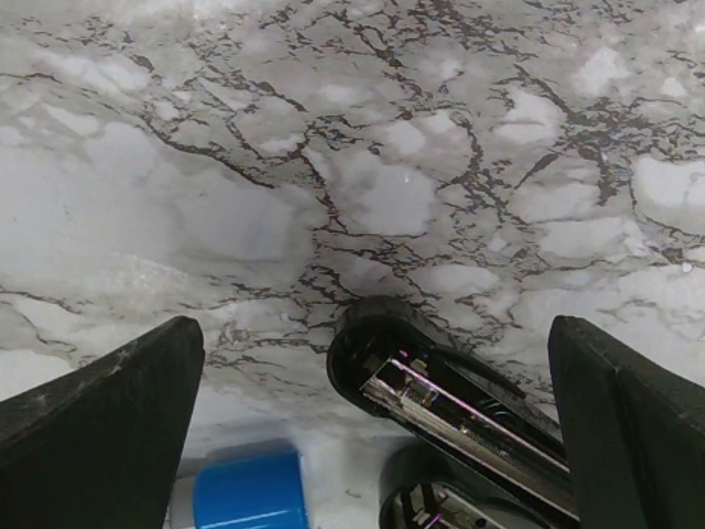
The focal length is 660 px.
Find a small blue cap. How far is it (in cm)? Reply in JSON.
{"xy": [249, 499], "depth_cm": 18.9}
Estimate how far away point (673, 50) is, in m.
0.188
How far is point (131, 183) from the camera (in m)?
0.179
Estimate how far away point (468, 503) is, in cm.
19.3
